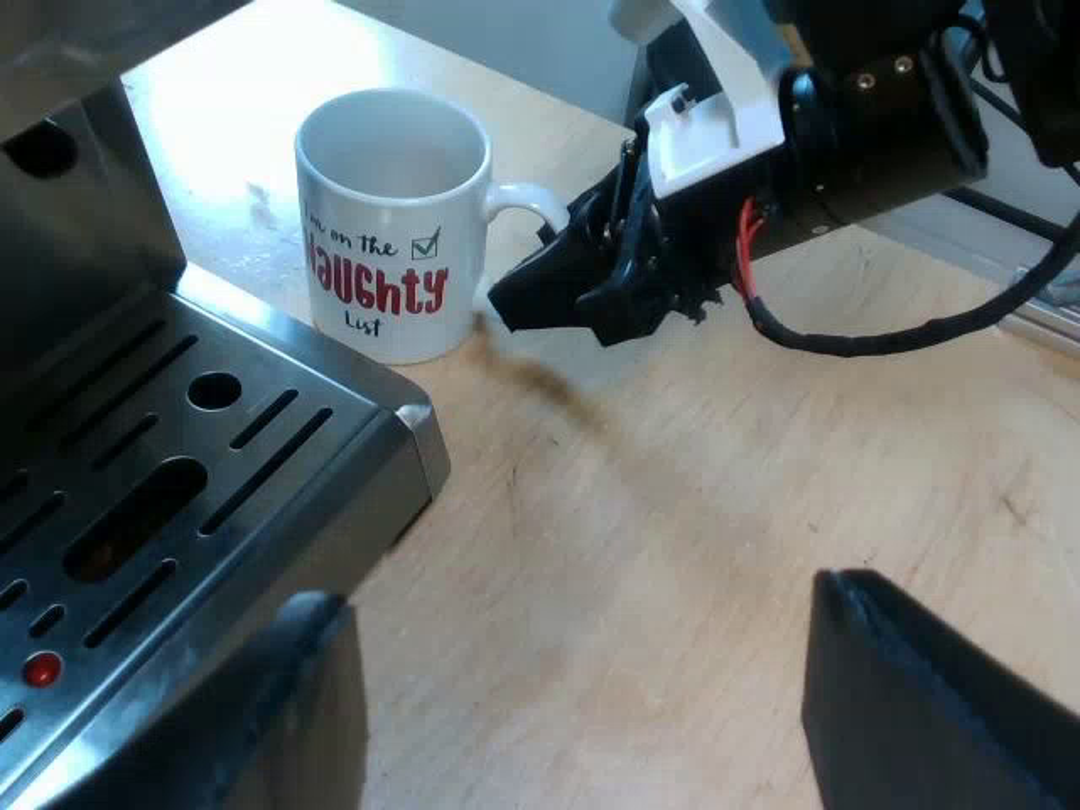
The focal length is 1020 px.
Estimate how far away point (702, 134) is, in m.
0.36
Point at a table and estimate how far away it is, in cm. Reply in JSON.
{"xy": [724, 507], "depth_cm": 44.2}
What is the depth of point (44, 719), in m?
0.29
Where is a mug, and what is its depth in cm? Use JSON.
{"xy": [392, 220], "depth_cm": 40.3}
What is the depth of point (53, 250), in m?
0.35
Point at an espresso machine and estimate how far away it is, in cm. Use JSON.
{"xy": [68, 203], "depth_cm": 35.0}
